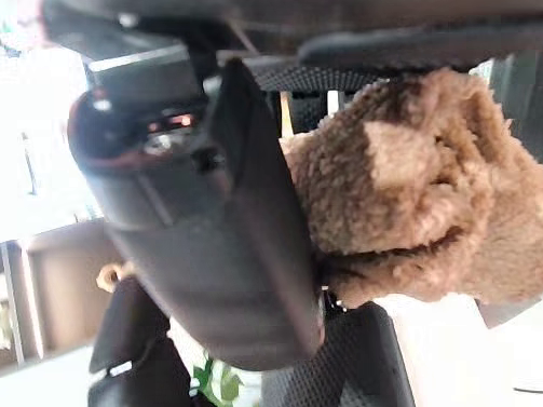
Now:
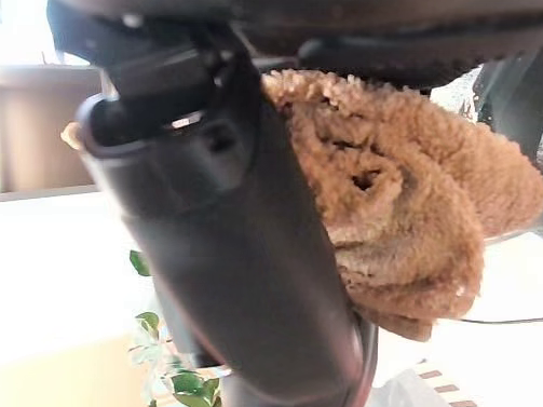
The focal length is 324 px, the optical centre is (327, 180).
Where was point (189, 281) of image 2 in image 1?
on the gripper
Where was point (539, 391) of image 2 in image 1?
out of view
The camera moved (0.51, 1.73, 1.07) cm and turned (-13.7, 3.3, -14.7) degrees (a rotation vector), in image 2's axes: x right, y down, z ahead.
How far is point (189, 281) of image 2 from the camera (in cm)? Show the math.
Match in image 1: it moves with the camera, so can't triangulate
Depth ≈ 6.7 cm
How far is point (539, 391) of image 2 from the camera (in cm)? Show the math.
Match in image 1: out of view, so can't triangulate
Depth ≈ 65.9 cm
